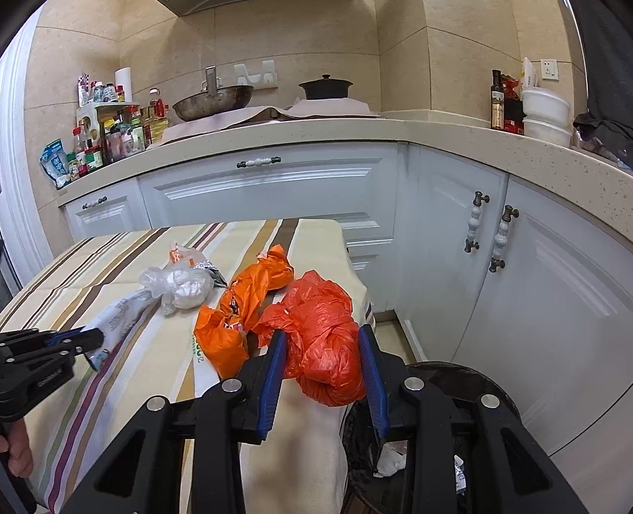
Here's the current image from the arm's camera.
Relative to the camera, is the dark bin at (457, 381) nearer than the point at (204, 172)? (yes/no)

yes

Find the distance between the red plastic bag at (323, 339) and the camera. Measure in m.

about 0.113 m

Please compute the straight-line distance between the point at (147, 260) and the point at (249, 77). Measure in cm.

about 96.3 cm

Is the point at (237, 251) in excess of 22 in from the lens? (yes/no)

no

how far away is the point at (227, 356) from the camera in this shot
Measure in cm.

about 16.5 cm

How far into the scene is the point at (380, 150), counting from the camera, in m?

about 0.669 m

